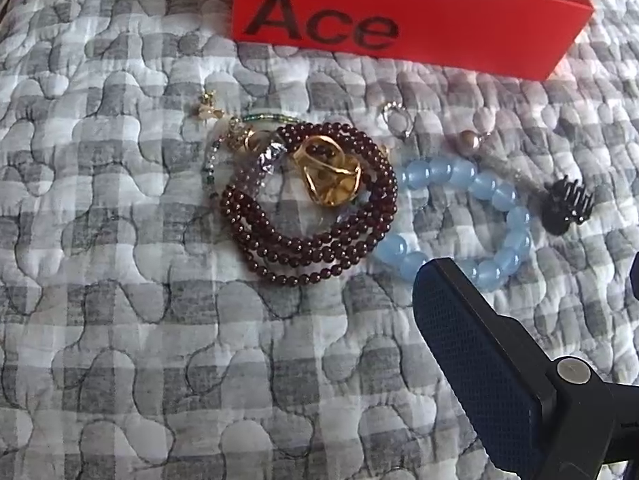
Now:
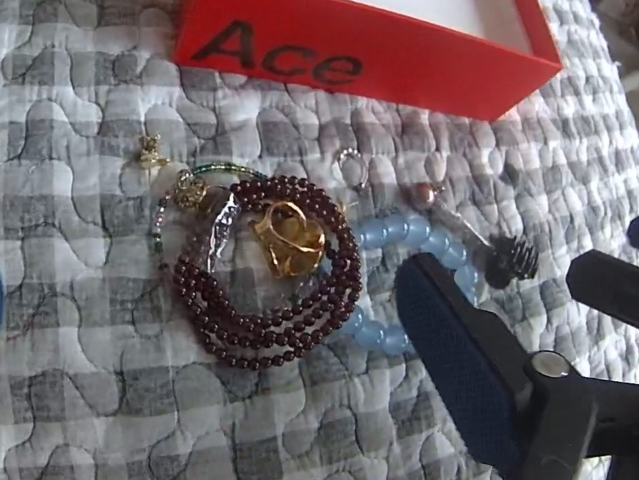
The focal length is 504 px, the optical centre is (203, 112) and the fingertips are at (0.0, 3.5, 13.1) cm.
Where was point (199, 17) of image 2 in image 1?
out of view
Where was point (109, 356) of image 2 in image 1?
[158, 269]
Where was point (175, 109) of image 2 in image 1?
[231, 74]
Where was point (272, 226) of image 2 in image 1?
[308, 152]
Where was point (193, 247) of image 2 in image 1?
[240, 177]
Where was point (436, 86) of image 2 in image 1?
[474, 43]
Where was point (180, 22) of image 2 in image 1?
[233, 3]
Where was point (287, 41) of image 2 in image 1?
[324, 6]
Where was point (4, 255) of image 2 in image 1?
[76, 186]
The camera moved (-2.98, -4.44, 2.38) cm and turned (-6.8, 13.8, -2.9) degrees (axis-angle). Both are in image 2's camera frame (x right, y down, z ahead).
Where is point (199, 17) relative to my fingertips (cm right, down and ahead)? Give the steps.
In image 1: out of view, so can't triangulate
Depth ≈ 18.5 cm
Right of the camera = (x − centre x) × depth ÷ focal length = (199 − 203) × 18.5 ÷ 504 = -0.1 cm
Down from the camera = (y − centre y) × depth ÷ focal length = (17 − 112) × 18.5 ÷ 504 = -3.5 cm
From the fingertips = (right, down, depth) − fingertips = (-0.1, -3.5, 18.5) − (0.0, 3.5, 13.1) = (-0.1, -7.0, 5.4) cm
Between the fingers? no
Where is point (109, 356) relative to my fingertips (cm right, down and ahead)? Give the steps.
In image 1: (158, 269)
Lens distortion: too large to triangulate
Depth ≈ 14.6 cm
Right of the camera ≈ -3.0 cm
Down from the camera ≈ 7.8 cm
From the fingertips = (right, down, depth) − fingertips = (-3.0, 7.8, 14.6) − (0.0, 3.5, 13.1) = (-3.0, 4.3, 1.5) cm
Between the fingers? no
